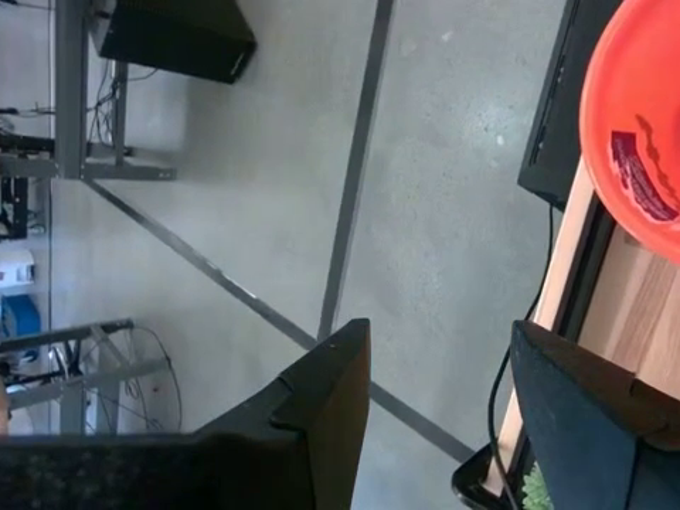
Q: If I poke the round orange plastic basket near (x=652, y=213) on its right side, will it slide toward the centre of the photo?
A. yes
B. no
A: A.
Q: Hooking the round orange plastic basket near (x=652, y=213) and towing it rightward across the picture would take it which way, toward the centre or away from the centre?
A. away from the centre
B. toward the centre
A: A.
